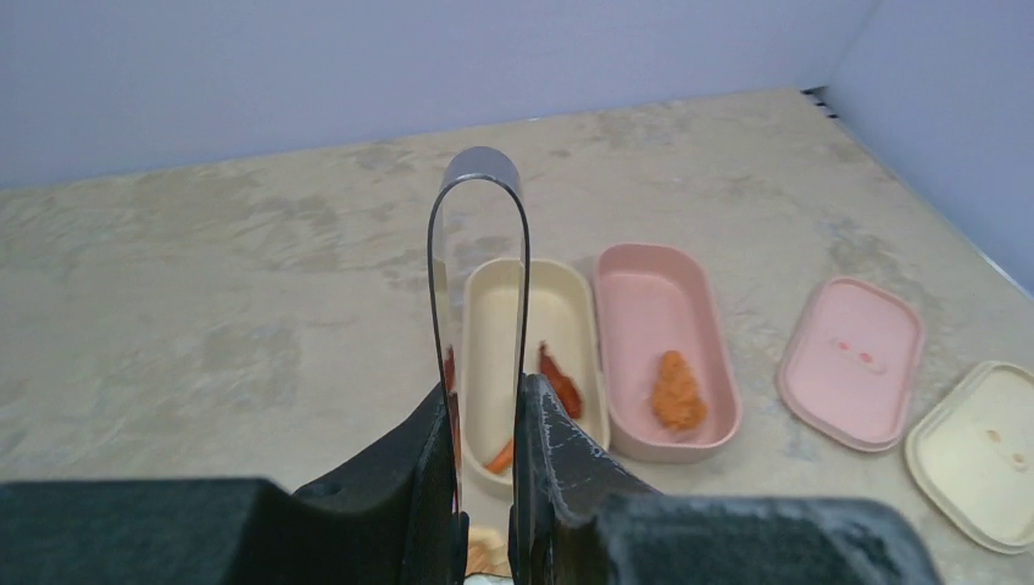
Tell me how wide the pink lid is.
Approximately 4 inches
